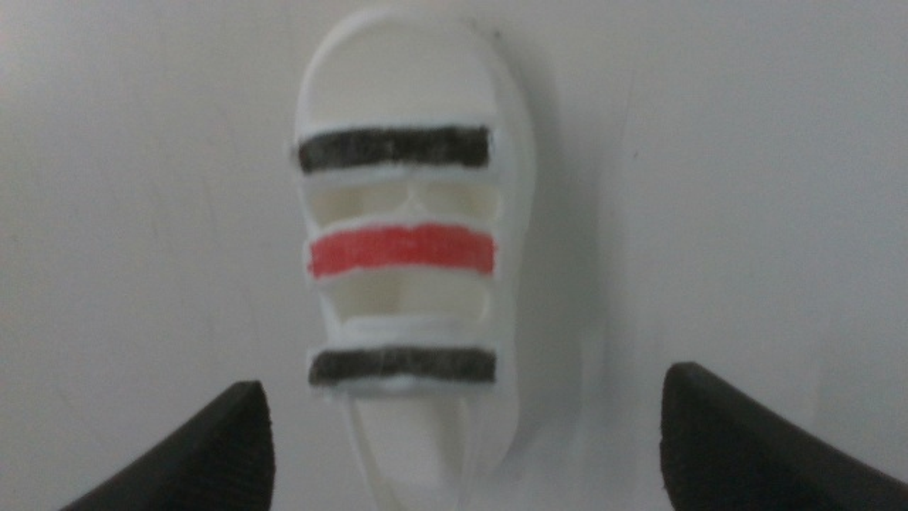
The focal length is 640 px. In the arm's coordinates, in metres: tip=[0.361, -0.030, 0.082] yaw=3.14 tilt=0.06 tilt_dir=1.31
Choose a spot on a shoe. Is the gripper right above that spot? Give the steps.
Shoe: at (405, 270)
Spot straight below the gripper: (473, 366)
Gap right in the picture ≈ -0.014 m
Gap up in the picture ≈ 0.020 m
Picture right, in the arm's axes = (cos(yaw), sin(yaw)) = (cos(3.14), sin(3.14)) = (-1.000, 0.002)
Picture up, in the arm's axes = (-sin(yaw), cos(yaw)) = (-0.002, -1.000)
Move = gap right × picture right + gap up × picture up = -0.014 × (-1.000, 0.002) + 0.020 × (-0.002, -1.000) = (0.014, -0.020) m
Goal = tip + move = (0.361, -0.030) + (0.014, -0.020) = (0.375, -0.050) m
Length of the move = √(0.014² + (-0.020)²) = 0.024 m
Lined up (within 0.02 m)? 0.024 ≥ 0.02, so no
